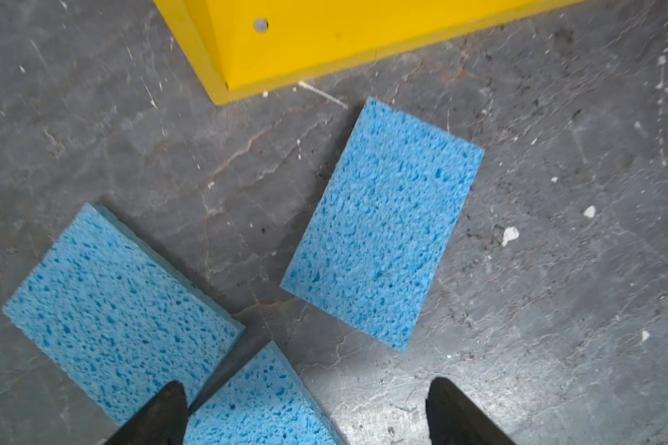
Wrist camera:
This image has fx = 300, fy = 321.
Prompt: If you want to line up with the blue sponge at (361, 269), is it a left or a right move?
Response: I'd say right.

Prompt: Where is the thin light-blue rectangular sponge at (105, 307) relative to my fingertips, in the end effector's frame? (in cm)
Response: It's 11.9cm to the left, 3.0cm down and 7.8cm forward in the gripper's frame.

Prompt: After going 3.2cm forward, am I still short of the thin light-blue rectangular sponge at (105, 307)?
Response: yes

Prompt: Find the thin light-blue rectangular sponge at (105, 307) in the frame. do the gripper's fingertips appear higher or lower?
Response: The gripper's fingertips are lower in the frame.

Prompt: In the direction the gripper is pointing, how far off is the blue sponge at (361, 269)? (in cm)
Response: Around 8.3cm forward.

